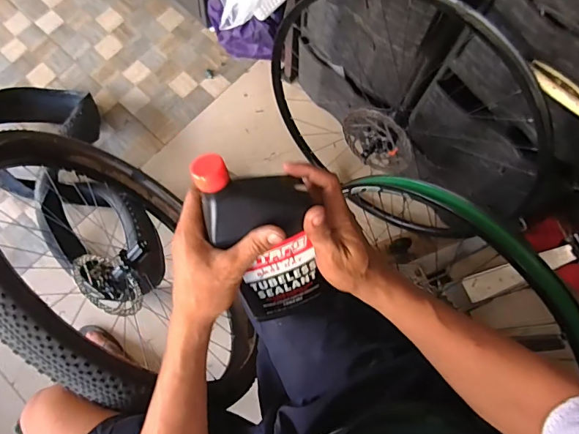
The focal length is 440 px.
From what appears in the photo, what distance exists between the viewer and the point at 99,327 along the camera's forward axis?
107.1cm

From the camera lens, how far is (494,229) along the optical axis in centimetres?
58.7

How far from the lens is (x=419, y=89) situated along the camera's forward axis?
928mm

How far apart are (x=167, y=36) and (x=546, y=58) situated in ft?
3.43

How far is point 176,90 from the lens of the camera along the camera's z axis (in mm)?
1265

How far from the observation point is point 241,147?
3.998 feet

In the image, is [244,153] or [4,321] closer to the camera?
[4,321]

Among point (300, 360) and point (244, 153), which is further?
point (244, 153)

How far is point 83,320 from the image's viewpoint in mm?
1048

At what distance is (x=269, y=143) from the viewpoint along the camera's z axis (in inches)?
47.64

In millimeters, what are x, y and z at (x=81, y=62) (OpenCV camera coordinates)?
(-626, -461, 1285)

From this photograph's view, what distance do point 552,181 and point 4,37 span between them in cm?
149.0

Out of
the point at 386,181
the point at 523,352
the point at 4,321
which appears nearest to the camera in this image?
the point at 523,352

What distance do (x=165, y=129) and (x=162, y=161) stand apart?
98 millimetres

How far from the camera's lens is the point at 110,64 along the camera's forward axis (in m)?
1.28

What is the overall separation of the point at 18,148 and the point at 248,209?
58.3 cm

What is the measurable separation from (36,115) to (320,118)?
0.79m

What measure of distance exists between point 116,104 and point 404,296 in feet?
3.56

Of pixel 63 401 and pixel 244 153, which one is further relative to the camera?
pixel 244 153

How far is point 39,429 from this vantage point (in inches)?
21.06

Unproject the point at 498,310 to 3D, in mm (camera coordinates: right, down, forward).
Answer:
(491, 224, 1057)

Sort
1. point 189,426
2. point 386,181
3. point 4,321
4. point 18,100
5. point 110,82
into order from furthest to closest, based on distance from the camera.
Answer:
point 110,82
point 18,100
point 386,181
point 4,321
point 189,426

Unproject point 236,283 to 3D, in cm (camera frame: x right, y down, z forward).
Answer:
(-5.1, 6.3, 40.5)
